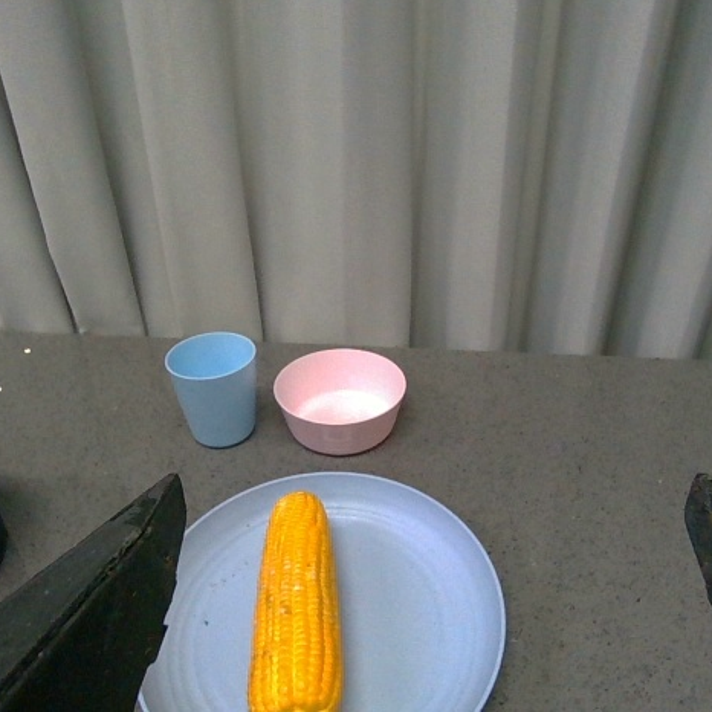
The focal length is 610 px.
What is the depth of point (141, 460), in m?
0.531
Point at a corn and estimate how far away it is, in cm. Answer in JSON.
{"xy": [297, 657], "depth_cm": 31.7}
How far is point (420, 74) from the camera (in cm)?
57.3
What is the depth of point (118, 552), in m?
0.078
